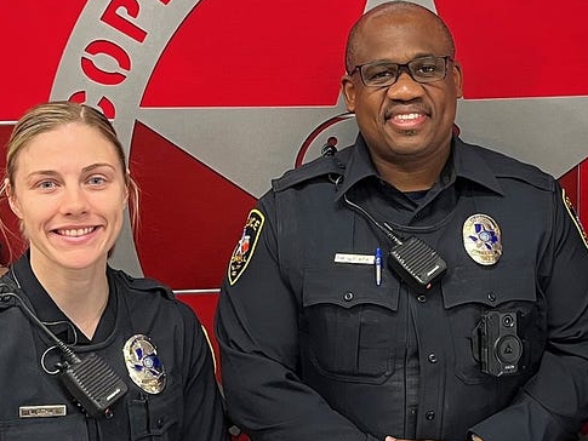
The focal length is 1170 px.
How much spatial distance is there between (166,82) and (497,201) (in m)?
0.88

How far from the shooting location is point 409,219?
8.50ft

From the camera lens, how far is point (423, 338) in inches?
98.4

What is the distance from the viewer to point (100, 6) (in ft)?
9.47

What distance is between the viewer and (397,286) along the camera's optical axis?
2529mm

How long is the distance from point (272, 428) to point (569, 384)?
64 centimetres

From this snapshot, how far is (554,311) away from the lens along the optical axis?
2.55 meters

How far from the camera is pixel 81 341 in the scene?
7.34ft

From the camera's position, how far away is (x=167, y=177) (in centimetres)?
296

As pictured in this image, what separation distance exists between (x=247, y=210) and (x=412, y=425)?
764mm

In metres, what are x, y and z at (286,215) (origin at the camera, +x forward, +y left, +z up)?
(2.59, 0.01, 0.01)

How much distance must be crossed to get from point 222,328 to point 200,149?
1.84ft

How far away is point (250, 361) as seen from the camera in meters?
2.49

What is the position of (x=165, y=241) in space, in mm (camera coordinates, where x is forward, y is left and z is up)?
(2990, 318, -55)

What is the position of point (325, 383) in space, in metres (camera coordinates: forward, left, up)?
(2.57, -0.07, -0.36)

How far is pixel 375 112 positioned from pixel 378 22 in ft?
0.65

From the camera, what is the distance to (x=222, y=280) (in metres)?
2.98

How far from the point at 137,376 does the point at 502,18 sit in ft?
4.25
